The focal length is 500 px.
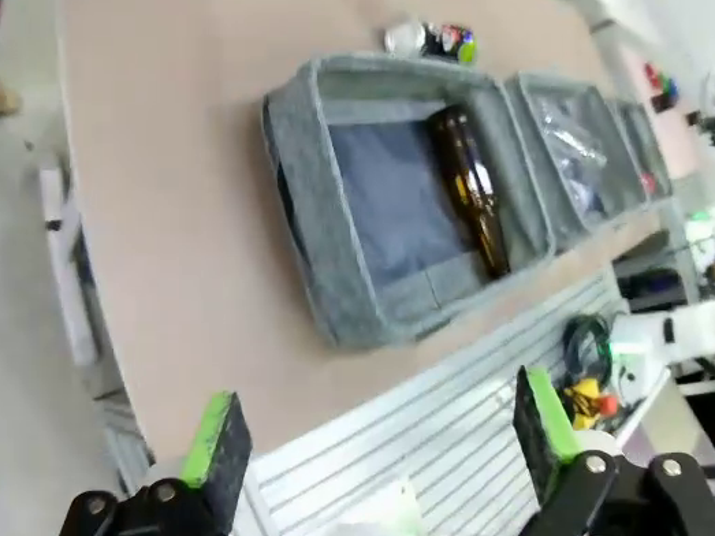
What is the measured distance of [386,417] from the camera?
0.600m

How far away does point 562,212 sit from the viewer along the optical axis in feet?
1.796

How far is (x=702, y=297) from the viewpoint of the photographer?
1.809 m

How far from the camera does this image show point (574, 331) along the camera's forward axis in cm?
92.3

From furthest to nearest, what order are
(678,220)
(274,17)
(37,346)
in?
(678,220), (37,346), (274,17)

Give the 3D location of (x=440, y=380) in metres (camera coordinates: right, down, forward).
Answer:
(0.116, 0.158, 0.675)

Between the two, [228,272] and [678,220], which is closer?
[228,272]

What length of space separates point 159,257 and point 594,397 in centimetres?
79.8

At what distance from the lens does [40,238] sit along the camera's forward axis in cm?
96.7

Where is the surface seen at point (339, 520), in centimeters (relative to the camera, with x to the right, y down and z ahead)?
(-2.0, 29.2, 52.4)

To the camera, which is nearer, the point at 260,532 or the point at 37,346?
the point at 260,532

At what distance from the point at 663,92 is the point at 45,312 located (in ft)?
9.260

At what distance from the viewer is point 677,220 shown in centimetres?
182.5

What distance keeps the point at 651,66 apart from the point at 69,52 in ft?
9.042

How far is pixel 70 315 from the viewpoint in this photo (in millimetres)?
931

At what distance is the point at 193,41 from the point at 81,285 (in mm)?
763

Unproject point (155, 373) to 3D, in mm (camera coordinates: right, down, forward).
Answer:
(-137, 72, 313)

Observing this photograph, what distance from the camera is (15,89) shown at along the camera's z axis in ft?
3.169

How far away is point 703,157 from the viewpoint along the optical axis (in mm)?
2584

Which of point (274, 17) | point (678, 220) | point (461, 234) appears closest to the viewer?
point (274, 17)

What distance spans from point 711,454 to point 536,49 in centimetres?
117.0

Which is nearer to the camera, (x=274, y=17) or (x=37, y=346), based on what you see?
(x=274, y=17)

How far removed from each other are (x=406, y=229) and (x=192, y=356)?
0.809 ft
